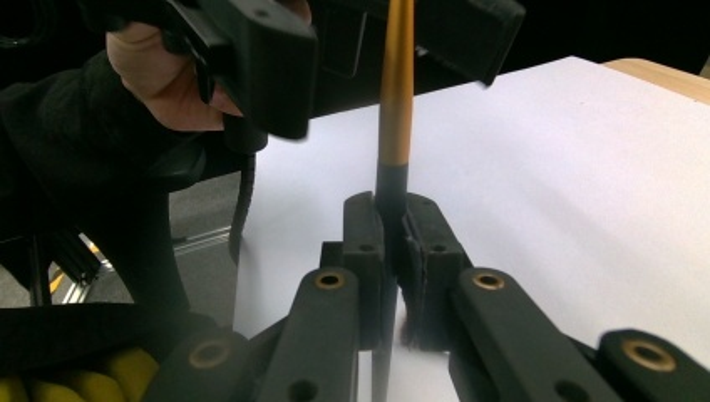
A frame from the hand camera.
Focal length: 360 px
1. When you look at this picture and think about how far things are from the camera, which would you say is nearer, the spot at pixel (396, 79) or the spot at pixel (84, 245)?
The spot at pixel (396, 79).
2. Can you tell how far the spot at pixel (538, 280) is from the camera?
About 0.250 meters.
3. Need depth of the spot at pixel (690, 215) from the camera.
About 0.272 meters.
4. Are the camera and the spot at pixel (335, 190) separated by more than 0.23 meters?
Yes.
